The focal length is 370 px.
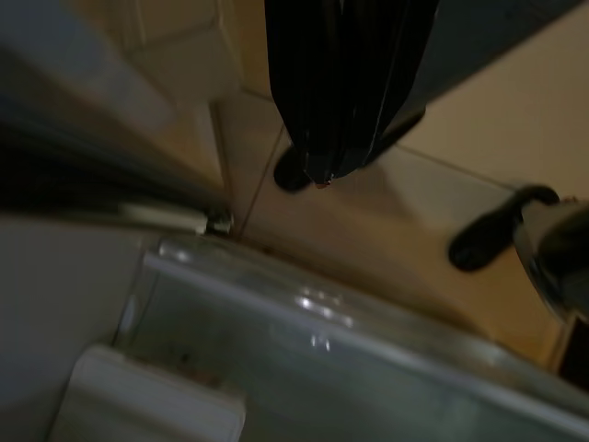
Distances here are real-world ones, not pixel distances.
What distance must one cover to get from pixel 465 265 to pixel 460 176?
0.157 meters

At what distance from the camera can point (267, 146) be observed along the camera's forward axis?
0.678 m

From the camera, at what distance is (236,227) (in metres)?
0.647

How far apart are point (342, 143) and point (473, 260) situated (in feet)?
2.106

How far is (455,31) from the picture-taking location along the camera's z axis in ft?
0.314

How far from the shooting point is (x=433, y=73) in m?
0.129

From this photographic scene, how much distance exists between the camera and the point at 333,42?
6.6 centimetres

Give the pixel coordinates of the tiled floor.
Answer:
(368, 222)

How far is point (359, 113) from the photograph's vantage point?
7.7cm

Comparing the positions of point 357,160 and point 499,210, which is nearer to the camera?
point 357,160

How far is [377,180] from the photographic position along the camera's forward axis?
65.5 centimetres

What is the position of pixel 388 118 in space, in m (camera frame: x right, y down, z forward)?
(0.020, -0.020, 0.077)

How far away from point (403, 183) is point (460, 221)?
0.121 meters

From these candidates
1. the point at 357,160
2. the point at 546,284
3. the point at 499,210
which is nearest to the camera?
the point at 357,160

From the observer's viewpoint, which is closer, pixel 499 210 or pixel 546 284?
pixel 546 284

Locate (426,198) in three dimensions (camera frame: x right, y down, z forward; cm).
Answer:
(23.2, -3.2, 65.7)

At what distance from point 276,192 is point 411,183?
0.239 m

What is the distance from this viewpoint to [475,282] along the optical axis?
0.657 metres
